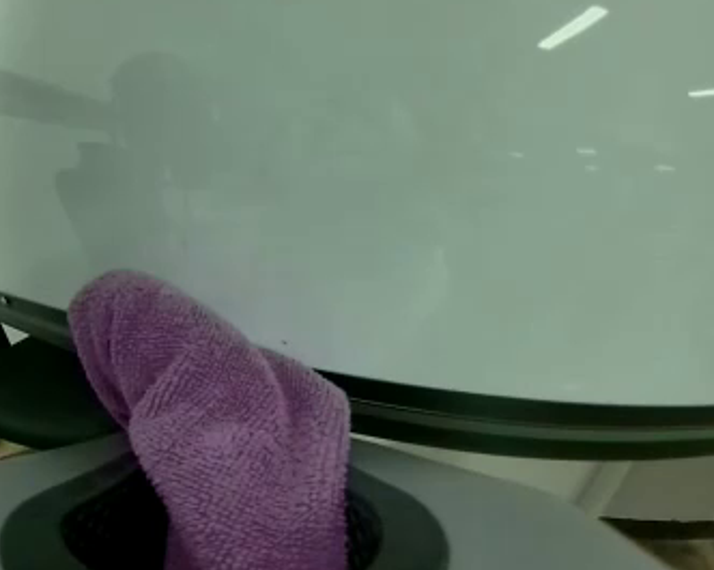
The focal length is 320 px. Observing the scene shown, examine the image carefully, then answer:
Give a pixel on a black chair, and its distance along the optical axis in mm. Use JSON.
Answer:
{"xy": [37, 396], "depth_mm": 470}

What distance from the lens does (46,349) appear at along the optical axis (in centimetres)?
60.2

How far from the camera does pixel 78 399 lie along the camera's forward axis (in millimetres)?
511

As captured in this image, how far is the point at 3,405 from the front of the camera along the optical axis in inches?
15.94

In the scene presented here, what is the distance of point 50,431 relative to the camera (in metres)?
0.42

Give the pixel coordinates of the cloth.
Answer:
(220, 469)

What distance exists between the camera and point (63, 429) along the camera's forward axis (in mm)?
438
